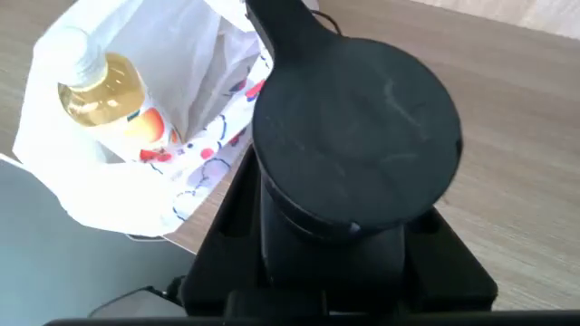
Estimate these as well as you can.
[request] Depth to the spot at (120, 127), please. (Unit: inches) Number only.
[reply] 10.2
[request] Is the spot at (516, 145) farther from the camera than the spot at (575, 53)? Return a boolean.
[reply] false
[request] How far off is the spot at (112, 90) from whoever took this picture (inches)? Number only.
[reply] 9.4
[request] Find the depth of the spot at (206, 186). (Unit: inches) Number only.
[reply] 13.2
